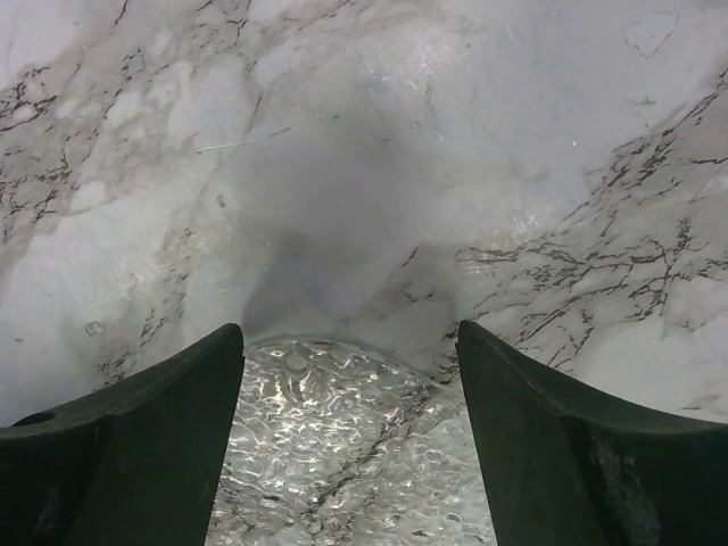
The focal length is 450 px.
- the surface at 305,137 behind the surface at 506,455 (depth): 0.038 meters
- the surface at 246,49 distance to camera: 0.129 meters
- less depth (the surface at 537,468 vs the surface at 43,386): the surface at 537,468
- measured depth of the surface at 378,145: 0.139 meters
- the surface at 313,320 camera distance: 0.156 meters
